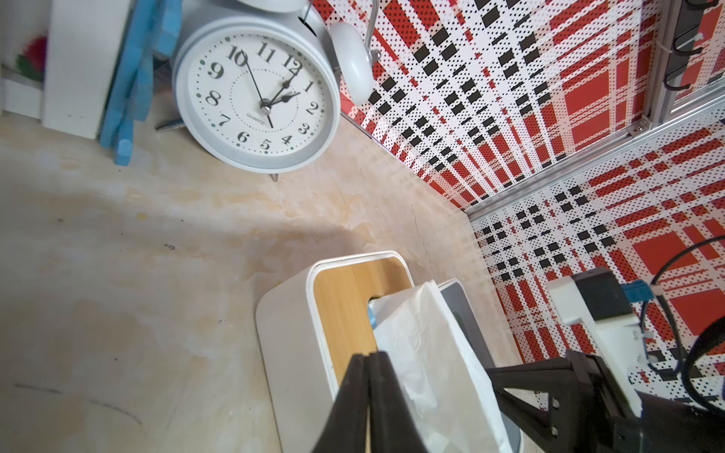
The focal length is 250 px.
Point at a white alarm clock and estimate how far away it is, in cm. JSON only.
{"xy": [255, 77], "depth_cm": 16.3}
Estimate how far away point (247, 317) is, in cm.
17.4
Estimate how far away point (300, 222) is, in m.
0.25
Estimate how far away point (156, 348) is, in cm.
13.3
